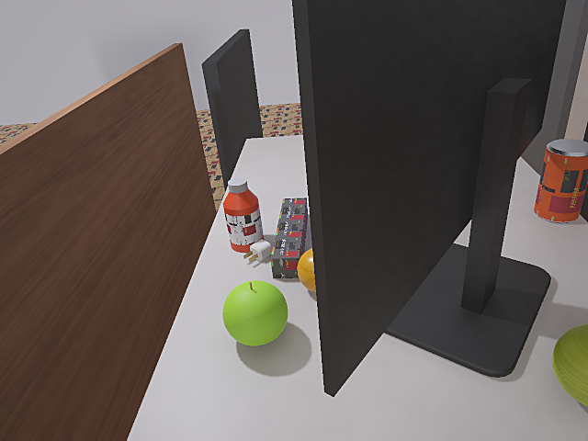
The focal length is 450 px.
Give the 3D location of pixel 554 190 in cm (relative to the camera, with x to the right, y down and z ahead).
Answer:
(40.8, -4.7, 70.1)

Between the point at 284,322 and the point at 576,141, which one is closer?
the point at 284,322

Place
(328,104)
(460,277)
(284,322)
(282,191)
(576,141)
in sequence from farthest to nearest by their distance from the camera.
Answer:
(282,191)
(576,141)
(460,277)
(284,322)
(328,104)

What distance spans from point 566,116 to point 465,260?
170.4cm

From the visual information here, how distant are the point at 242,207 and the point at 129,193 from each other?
0.725 feet

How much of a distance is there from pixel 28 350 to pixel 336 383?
37.8 cm

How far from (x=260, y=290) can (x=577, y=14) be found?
194.9 cm

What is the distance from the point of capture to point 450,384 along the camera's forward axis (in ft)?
1.56

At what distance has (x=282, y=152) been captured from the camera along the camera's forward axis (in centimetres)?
110.2

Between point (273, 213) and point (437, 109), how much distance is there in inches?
20.64

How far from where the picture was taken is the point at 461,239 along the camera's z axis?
2.330 feet

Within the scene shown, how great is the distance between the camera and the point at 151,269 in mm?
848

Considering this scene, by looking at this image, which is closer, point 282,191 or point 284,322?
point 284,322

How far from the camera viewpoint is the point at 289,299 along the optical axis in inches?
24.47

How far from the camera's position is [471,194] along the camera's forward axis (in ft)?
1.57

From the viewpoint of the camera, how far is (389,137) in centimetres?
28.5

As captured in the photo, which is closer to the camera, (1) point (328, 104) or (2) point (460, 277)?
(1) point (328, 104)

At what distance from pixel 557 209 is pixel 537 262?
0.404 ft

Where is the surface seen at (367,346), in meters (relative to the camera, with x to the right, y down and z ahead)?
(0.056, 0.097, 0.344)

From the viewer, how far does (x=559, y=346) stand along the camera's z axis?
0.44 m

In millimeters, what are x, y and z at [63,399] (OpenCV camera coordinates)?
(-288, 224, 561)

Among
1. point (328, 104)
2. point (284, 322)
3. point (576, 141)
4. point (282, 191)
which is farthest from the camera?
point (282, 191)

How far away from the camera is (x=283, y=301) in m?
0.54
